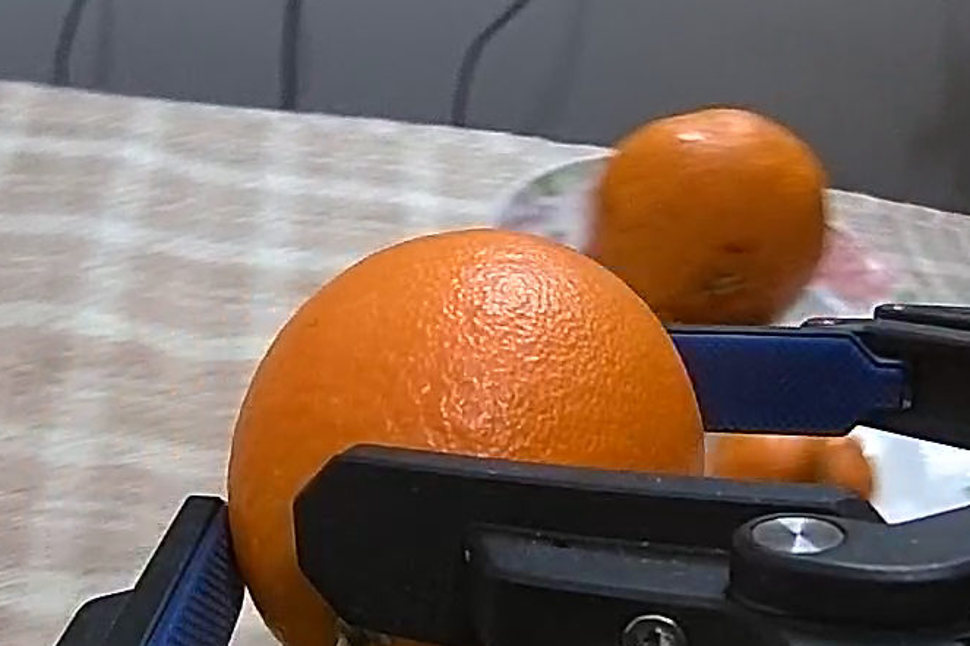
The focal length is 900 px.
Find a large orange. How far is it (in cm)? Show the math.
Pixel: (708, 214)
Opposite edges: (593, 215), (824, 215)
Apparent size = 824 − 593 = 231 px
Physical size ≈ 6.7 cm
Distance = focal length × physical size / apparent size = 900 × 6.7 / 231 = 26.1 cm
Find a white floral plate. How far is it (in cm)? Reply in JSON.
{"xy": [920, 478], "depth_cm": 24.7}
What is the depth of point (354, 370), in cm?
10.2
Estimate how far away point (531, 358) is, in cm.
10.2
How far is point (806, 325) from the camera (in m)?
0.150
